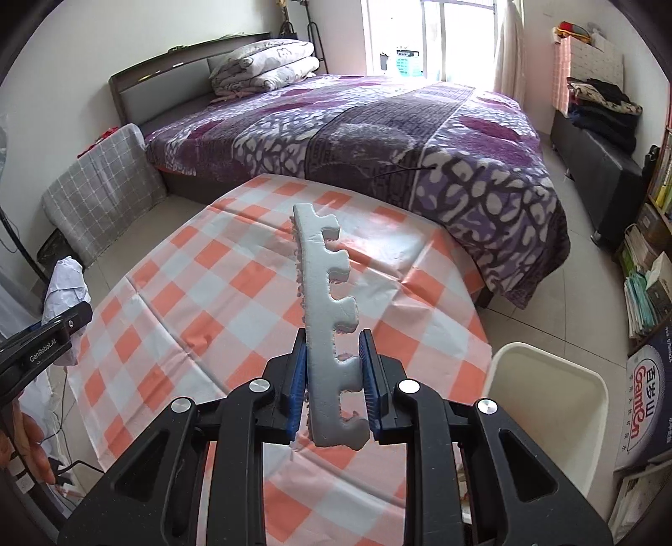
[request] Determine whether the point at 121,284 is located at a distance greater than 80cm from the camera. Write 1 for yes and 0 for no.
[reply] 0
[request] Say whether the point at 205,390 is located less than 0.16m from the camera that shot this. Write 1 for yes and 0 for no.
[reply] 0
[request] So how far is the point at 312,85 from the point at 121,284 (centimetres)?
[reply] 150.1
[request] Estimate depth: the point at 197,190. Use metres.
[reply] 1.011
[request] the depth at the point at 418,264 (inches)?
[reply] 14.4
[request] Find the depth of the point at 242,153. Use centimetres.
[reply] 65.5
